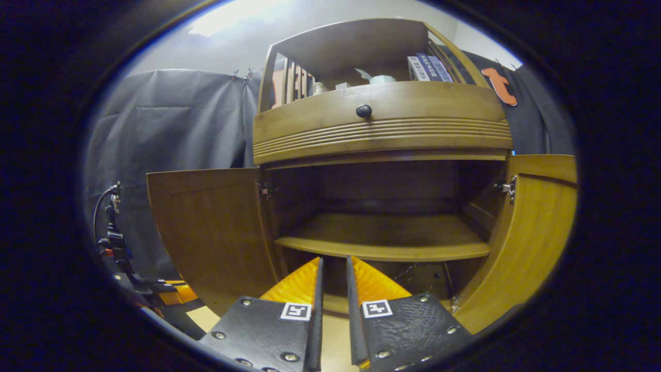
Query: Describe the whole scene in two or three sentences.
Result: A wooden cabinet stands with both lower doors open, showing an inner shelf with nothing on it. Above the doors is a panel with a knob, and an open compartment at the top holds some books and small items. Dark fabric hangs behind it, and a black gripper with orange parts reaches in from the bottom of the view.
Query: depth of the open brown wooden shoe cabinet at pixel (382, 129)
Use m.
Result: 0.244 m.
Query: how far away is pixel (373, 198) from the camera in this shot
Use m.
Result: 0.647 m.
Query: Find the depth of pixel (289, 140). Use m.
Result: 0.313 m.
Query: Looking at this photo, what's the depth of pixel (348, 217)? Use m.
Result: 0.581 m.
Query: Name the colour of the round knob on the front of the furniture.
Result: Black
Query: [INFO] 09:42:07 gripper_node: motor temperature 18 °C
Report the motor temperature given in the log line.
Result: 18 °C
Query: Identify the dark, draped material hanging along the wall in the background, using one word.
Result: Curtain
